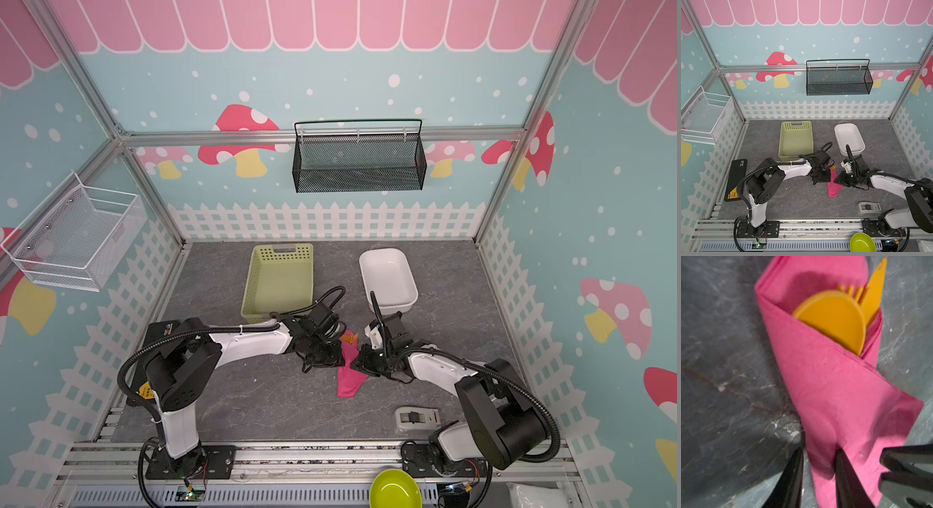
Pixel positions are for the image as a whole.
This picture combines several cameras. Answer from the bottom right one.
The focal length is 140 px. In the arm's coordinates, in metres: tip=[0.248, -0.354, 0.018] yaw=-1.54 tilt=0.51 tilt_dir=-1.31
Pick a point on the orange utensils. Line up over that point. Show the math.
Orange utensils: at (832, 319)
Going straight down, the gripper lands at: (816, 459)
Error right in the picture ≈ 0.001 m
Error up in the picture ≈ 0.081 m
Picture right, in the arm's axes = (cos(yaw), sin(yaw)) = (cos(-1.54), sin(-1.54)) = (0.031, -1.000)
Picture up, in the arm's axes = (-sin(yaw), cos(yaw)) = (1.000, 0.031)
Move = error right · picture right + error up · picture up = 0.001 · (0.031, -1.000) + 0.081 · (1.000, 0.031) = (0.081, 0.002) m
New position = tip + move = (0.248, -0.354) + (0.081, 0.002) = (0.329, -0.352) m
Length of the move = √(0.081² + 0.002²) = 0.081 m
Already lined up (within 0.02 m)? 0.081 ≥ 0.02, so no
